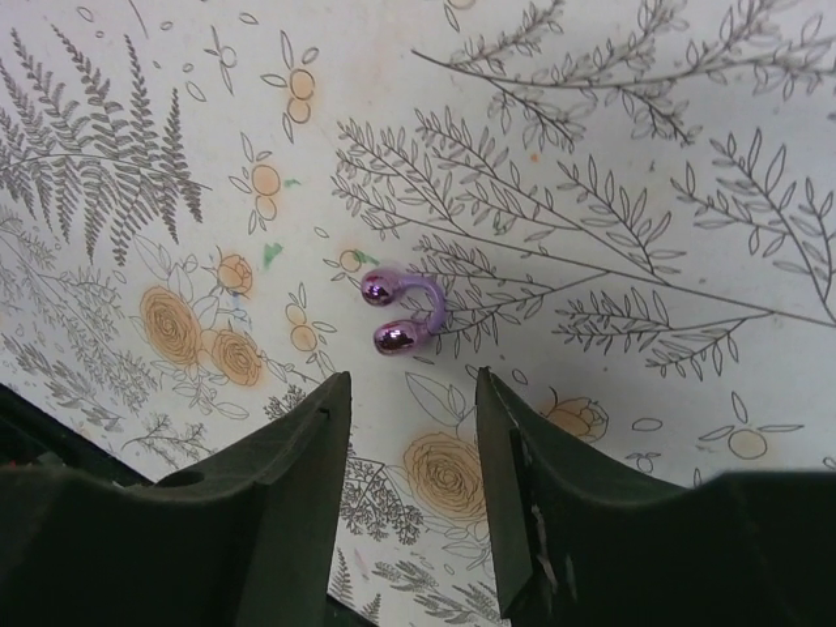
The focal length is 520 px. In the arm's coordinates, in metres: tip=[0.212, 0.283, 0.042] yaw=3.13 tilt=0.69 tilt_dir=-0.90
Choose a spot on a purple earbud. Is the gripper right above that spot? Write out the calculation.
Purple earbud: at (384, 286)
Spot straight below the gripper: (453, 350)
Error right in the image ~ -0.023 m
Error up in the image ~ 0.021 m
Image right, in the arm's axes = (cos(yaw), sin(yaw)) = (cos(3.13), sin(3.13)) = (-1.000, 0.012)
Image up, in the arm's axes = (-sin(yaw), cos(yaw)) = (-0.012, -1.000)
Move = error right * image right + error up * image up = -0.023 * (-1.000, 0.012) + 0.021 * (-0.012, -1.000) = (0.023, -0.021) m
New position = tip + move = (0.212, 0.283) + (0.023, -0.021) = (0.235, 0.262) m
Length of the move = sqrt(0.023**2 + (-0.021)**2) = 0.031 m
Lined up (within 0.02 m)? 0.031 >= 0.02, so no
